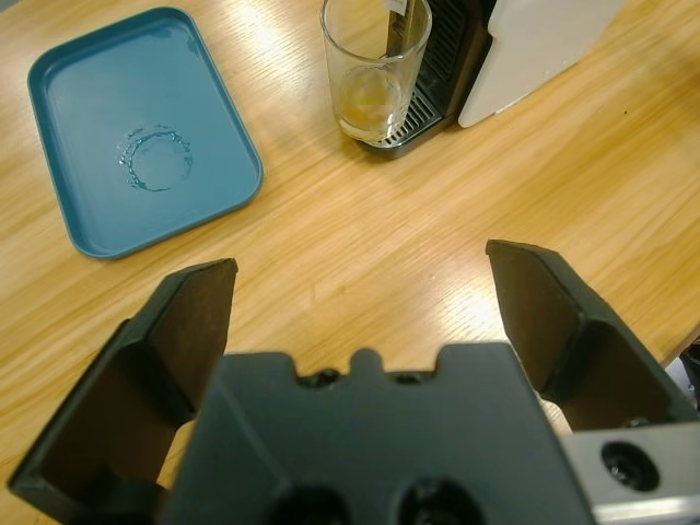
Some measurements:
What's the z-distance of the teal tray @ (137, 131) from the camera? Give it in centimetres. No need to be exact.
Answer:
30
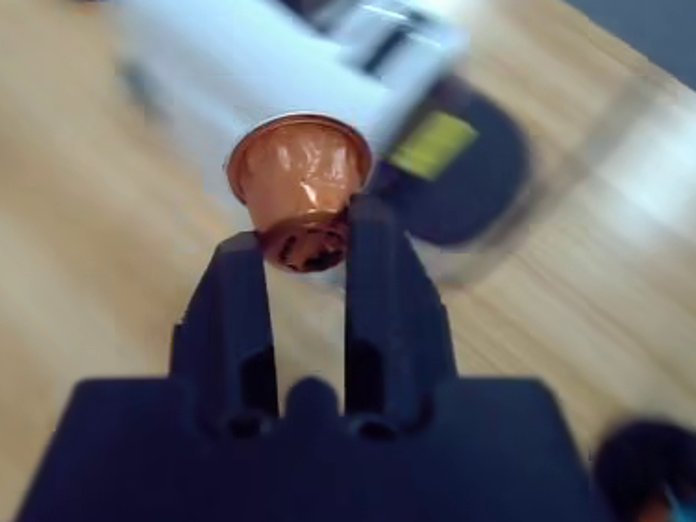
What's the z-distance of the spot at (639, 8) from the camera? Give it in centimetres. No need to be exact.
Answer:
168
